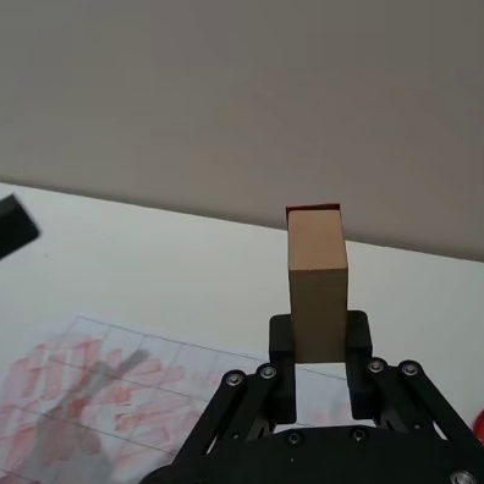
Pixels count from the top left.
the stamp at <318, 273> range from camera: 15 cm
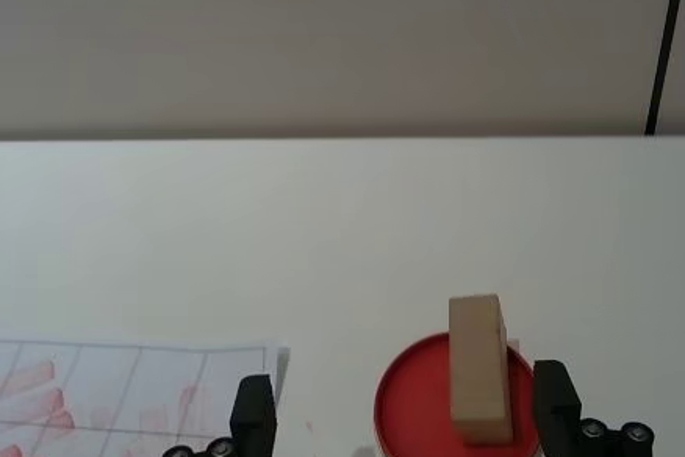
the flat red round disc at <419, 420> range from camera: 26 cm
